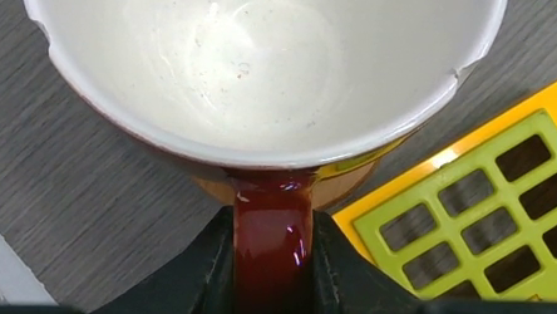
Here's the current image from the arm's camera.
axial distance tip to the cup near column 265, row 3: 5.3 centimetres
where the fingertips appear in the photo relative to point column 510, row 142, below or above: below
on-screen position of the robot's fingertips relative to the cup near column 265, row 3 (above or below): below
